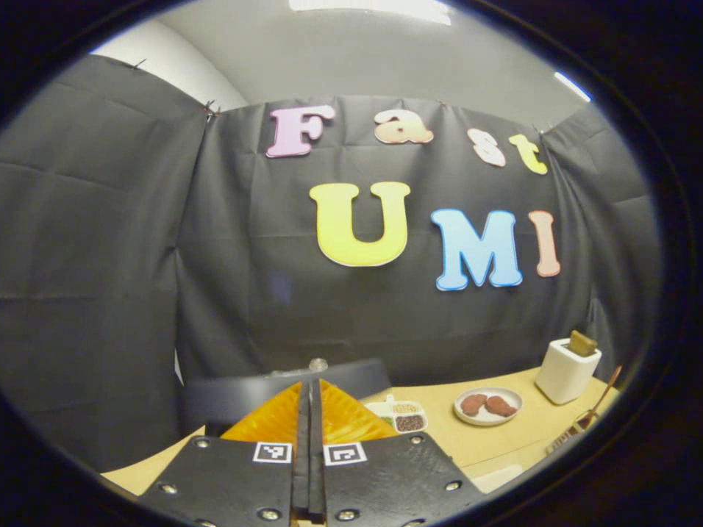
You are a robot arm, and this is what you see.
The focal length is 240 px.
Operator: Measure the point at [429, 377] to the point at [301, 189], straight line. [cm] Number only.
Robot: 92.1
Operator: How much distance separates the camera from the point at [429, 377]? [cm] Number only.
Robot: 72.6
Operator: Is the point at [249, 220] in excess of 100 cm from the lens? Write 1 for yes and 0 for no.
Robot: 0
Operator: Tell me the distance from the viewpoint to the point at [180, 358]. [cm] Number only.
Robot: 70.3
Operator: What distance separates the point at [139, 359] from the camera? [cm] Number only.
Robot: 48.3
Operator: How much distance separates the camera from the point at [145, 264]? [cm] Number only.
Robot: 58.6
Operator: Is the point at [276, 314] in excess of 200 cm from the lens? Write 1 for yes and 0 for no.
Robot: 0
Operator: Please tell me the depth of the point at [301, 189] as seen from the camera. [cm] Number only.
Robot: 82.9
